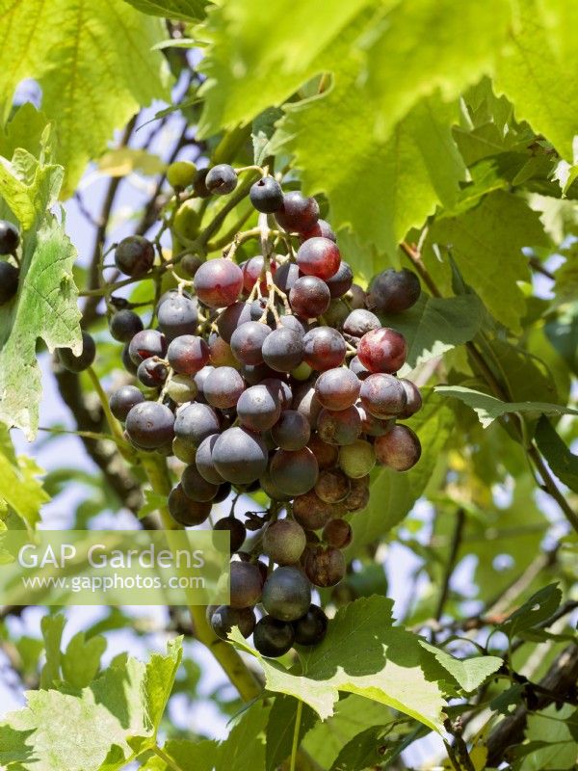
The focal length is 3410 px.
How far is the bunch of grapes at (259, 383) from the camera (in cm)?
118.7
